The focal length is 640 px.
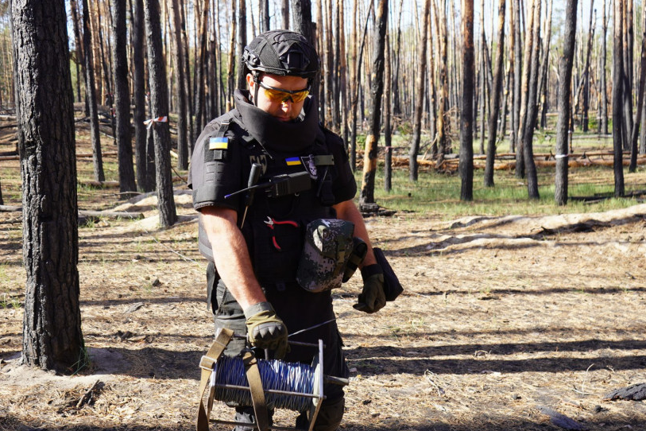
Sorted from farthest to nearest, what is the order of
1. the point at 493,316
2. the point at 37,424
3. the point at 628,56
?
1. the point at 628,56
2. the point at 493,316
3. the point at 37,424

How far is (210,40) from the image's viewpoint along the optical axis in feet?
92.2

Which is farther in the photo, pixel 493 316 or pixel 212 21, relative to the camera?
pixel 212 21

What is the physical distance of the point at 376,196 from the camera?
15054mm

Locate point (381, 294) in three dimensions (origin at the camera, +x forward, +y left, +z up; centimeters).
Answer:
(267, -24, -33)

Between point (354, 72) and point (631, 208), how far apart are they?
12738mm

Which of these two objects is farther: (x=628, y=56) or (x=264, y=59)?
(x=628, y=56)

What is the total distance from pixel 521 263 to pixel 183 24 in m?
19.9

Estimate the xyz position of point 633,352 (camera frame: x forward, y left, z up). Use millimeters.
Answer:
(5272, -2489, -1102)

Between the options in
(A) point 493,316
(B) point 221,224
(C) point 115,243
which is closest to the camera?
(B) point 221,224

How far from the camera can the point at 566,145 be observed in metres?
12.4

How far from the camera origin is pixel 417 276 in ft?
25.8

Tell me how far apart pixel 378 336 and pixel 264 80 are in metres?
3.62

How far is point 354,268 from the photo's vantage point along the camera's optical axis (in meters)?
2.82

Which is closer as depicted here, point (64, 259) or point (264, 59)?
point (264, 59)

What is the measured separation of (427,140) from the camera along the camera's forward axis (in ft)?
100

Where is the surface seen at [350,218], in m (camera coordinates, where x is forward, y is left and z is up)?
(2.87, -0.12, -0.01)

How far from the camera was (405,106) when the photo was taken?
152 feet

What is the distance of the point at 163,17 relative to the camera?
28.7m

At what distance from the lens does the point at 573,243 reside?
346 inches

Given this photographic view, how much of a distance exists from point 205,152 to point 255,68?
1.29 feet

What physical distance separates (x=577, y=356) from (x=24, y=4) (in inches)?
191

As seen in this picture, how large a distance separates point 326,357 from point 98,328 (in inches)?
139
